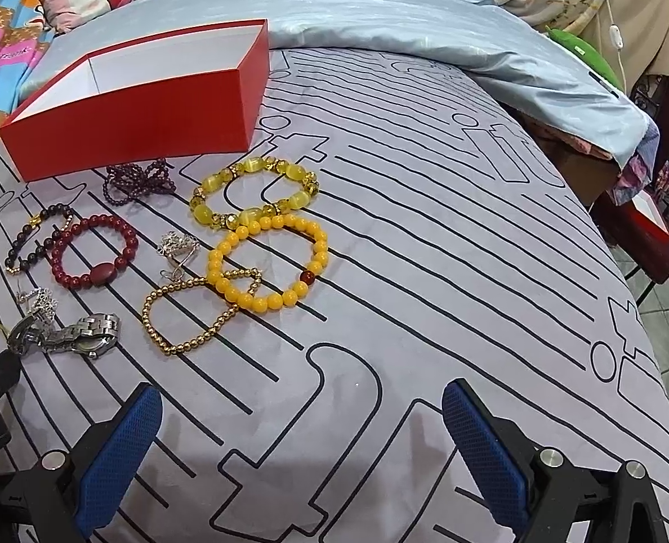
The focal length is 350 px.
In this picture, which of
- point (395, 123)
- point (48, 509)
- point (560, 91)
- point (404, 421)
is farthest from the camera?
point (560, 91)

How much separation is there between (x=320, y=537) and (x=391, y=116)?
0.995 feet

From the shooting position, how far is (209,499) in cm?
10.9

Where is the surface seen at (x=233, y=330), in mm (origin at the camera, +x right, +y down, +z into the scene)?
(-47, 27, 158)

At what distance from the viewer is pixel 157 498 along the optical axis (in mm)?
106

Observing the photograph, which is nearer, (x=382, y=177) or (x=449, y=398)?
(x=449, y=398)

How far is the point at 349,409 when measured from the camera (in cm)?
13.9

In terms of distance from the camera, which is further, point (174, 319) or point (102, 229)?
point (102, 229)

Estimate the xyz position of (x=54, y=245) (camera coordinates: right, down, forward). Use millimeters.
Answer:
(-189, -21, 182)

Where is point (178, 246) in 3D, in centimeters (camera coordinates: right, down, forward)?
(-8.9, -1.5, 18.6)

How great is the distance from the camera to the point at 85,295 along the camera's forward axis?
16.3 cm

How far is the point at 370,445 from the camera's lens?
5.12 inches

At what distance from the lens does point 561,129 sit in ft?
1.423

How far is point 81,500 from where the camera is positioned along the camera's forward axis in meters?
0.048

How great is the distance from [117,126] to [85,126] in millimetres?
29

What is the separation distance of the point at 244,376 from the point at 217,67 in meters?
0.357

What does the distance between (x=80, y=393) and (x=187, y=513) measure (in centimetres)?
8.0

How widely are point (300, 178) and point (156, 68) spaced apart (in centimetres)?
27.7

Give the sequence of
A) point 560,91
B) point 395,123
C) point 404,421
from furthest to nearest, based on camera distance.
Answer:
1. point 560,91
2. point 395,123
3. point 404,421

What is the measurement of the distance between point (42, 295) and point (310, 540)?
0.660 ft

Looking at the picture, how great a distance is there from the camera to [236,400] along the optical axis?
138 millimetres

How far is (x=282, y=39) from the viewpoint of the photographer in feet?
1.255

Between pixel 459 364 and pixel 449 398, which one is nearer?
pixel 449 398
